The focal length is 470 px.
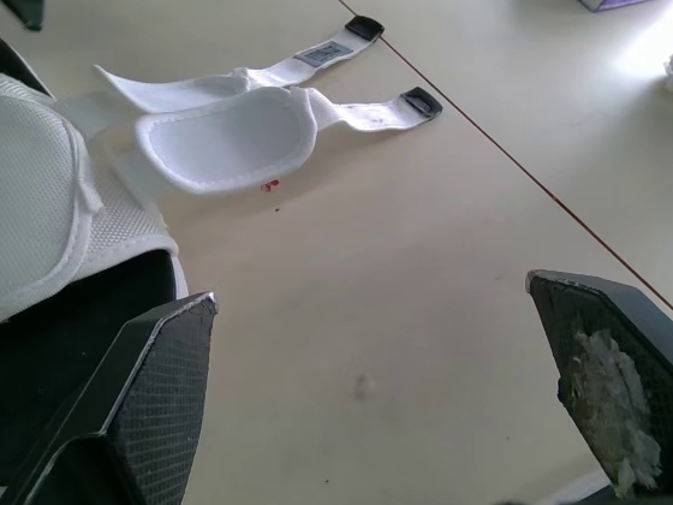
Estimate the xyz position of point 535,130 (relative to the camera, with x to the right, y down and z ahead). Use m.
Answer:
(0.128, -0.078, 0.302)

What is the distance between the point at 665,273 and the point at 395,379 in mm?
164

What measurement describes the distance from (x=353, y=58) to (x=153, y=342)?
28.9 cm

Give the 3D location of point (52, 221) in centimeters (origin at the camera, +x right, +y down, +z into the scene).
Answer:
(-9.3, -1.0, 15.3)

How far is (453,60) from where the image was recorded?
33.2 cm

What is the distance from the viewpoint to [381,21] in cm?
34.9

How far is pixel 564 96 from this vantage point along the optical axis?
0.33m

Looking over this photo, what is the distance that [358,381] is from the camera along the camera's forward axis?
0.20 m

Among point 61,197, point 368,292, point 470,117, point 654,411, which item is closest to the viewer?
point 654,411

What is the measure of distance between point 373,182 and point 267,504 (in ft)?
0.55

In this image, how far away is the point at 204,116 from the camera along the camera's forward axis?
0.23m

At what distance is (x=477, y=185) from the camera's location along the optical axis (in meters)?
0.27

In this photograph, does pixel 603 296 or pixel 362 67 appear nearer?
pixel 603 296

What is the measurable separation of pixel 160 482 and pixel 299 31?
326mm

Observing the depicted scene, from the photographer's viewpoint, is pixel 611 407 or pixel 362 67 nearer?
pixel 611 407

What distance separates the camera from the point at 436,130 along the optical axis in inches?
11.41

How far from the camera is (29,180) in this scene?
15.6cm

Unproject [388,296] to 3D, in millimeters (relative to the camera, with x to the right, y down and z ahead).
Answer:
(24, 21, 219)

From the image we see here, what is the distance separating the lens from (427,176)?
26.7 cm

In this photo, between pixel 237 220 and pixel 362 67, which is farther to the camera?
pixel 362 67

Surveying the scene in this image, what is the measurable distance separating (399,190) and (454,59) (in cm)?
13.5

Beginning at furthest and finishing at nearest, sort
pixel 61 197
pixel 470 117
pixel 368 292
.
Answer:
pixel 470 117, pixel 368 292, pixel 61 197
